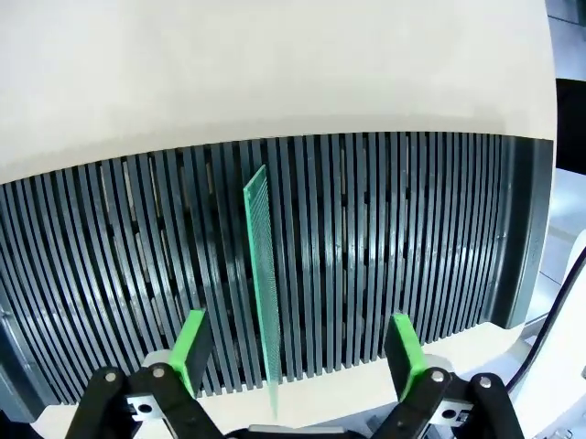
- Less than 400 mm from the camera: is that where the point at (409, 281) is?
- Yes
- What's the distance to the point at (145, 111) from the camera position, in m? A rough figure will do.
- About 0.18 m from the camera.
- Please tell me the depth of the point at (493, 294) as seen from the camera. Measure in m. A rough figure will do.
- I'd say 0.26 m.
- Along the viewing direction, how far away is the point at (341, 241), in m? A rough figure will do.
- The point at (341, 241) sits about 0.21 m away.
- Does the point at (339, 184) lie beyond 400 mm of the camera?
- No
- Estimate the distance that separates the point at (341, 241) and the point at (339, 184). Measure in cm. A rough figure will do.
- Somewhere around 4 cm.
